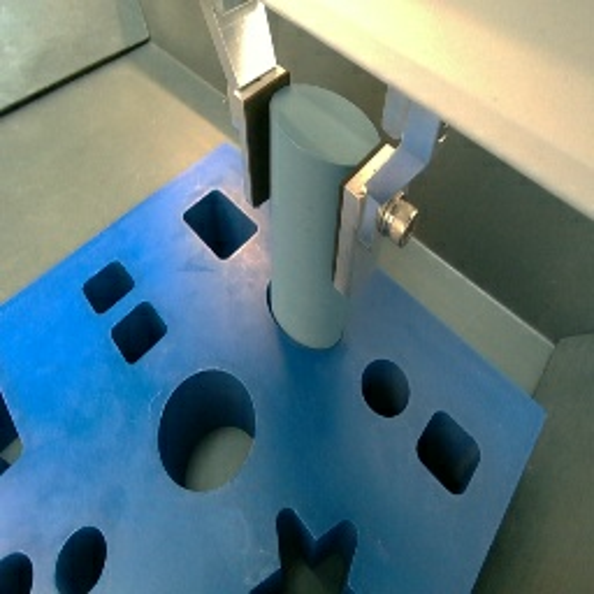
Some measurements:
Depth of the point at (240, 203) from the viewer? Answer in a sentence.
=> The depth of the point at (240, 203) is 23.0 centimeters.
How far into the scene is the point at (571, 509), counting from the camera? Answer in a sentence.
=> The point at (571, 509) sits 15.9 centimeters from the camera.
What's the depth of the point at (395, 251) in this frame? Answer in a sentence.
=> The distance from the camera to the point at (395, 251) comes out to 27.6 centimeters.
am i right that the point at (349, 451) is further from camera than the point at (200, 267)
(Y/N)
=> N
